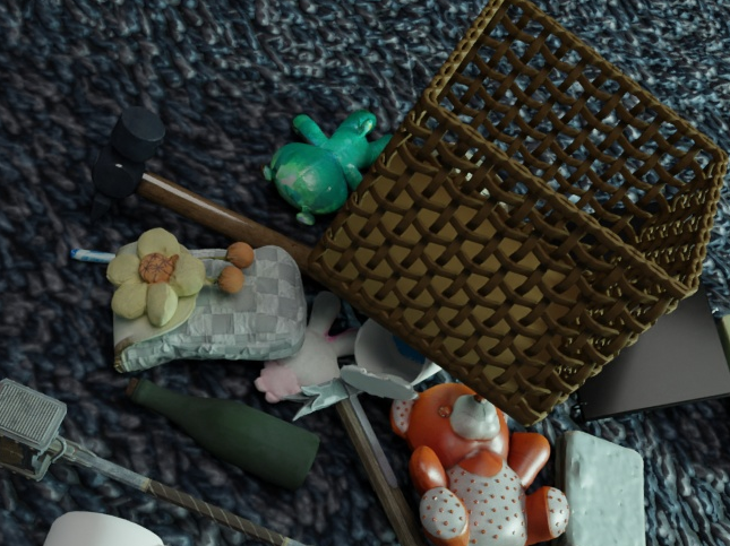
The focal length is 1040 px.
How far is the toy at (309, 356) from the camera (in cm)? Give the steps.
Edges: (340, 300), (266, 400)
Actual size ≈ 11.9 cm
Size in the image = √((340 - 266)² + (400 - 300)²) = 124 px
Depth = focal length · actual size / size in the image = 1040 · 11.9 / 124 = 99.8 cm
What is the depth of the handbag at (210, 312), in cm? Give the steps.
Edges: (112, 320), (306, 303)
Actual size ≈ 17.3 cm
Size in the image = √((306 - 112)² + (320 - 303)²) = 195 px
Depth = focal length · actual size / size in the image = 1040 · 17.3 / 195 = 92.3 cm
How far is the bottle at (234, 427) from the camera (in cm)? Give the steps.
Edges: (128, 388), (312, 465)
Actual size ≈ 17.7 cm
Size in the image = √((312 - 128)² + (465 - 388)²) = 199 px
Depth = focal length · actual size / size in the image = 1040 · 17.7 / 199 = 92.5 cm
